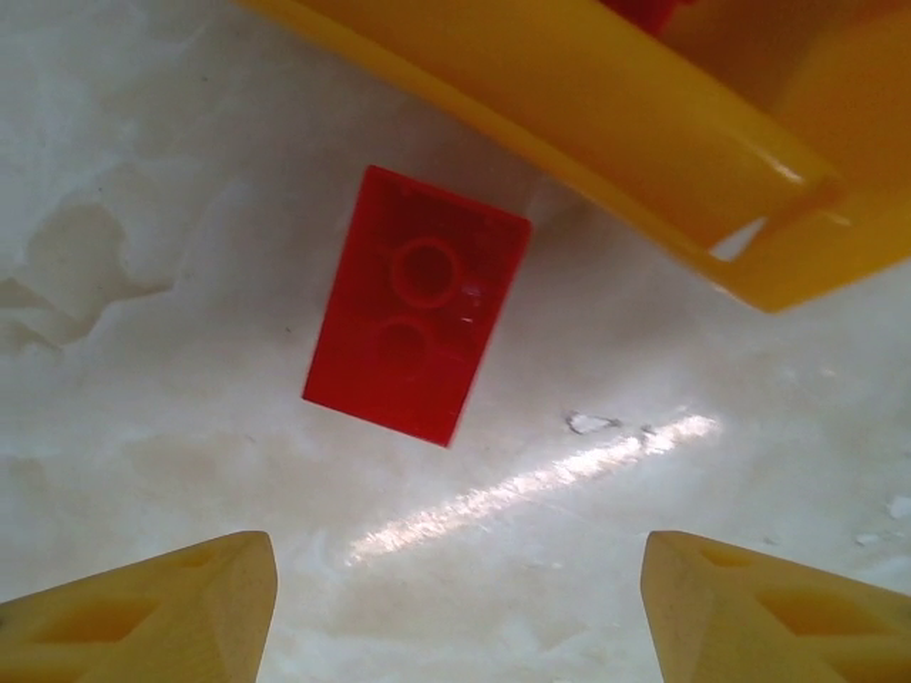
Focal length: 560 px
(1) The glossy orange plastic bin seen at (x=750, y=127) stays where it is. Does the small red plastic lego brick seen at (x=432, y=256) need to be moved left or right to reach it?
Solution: right
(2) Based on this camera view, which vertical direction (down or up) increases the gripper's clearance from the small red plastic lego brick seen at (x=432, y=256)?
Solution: down
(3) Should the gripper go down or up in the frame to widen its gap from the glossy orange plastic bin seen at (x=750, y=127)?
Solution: down
